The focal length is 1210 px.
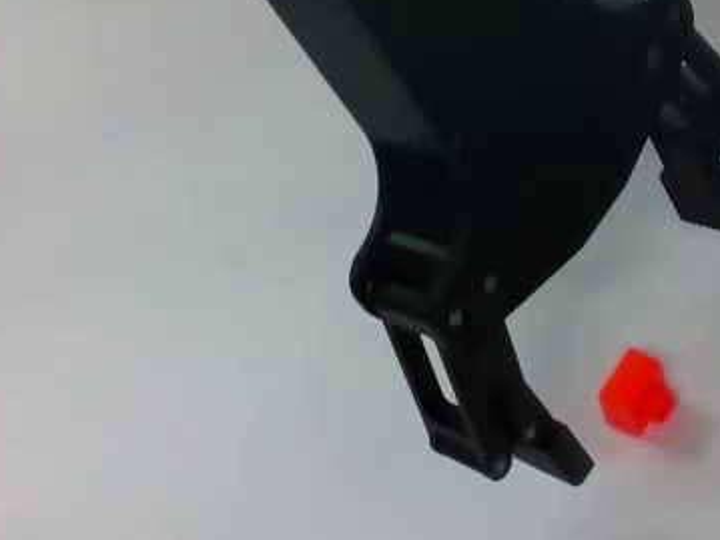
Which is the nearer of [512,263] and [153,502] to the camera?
[512,263]

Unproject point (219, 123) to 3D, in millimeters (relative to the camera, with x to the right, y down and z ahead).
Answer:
(-48, -50, 417)

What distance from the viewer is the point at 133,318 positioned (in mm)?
380

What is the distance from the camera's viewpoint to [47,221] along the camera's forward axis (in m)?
0.419

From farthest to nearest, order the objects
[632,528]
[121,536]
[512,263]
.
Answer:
[121,536] → [632,528] → [512,263]

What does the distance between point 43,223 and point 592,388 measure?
0.671 ft

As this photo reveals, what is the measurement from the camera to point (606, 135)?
8.31 inches

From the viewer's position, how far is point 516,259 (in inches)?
8.31

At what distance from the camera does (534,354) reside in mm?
323

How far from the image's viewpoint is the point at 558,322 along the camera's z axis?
32.6 centimetres

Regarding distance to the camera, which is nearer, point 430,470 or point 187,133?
point 430,470

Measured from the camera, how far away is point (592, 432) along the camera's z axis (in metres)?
0.304

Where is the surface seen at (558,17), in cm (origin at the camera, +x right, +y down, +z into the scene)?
(3.2, -4.1, 19.5)

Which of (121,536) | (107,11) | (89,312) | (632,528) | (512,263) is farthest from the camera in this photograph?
(107,11)

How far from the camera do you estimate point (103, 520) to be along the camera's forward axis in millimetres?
341

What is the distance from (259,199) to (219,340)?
0.052 m

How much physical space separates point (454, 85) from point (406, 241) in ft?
0.105

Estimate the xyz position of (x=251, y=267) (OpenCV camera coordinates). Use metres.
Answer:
(-0.033, -0.001, 0.375)

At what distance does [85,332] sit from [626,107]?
0.729ft

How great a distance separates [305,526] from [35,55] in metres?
0.243

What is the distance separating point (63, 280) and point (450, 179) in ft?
0.757

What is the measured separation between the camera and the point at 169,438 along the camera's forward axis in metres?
0.349

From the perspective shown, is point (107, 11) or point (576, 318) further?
point (107, 11)
